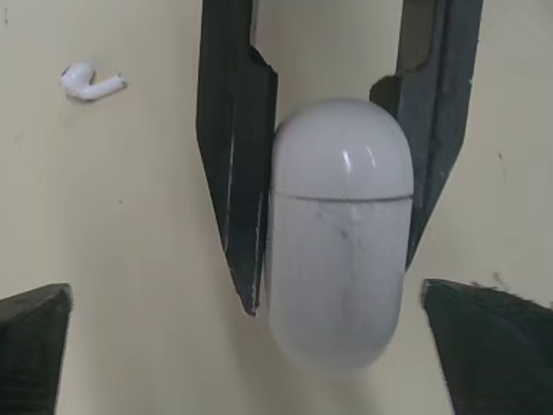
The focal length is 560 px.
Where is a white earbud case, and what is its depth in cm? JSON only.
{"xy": [341, 244], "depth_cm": 8.9}
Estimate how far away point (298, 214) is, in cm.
9.2
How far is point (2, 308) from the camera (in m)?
0.09
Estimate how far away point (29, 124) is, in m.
0.27
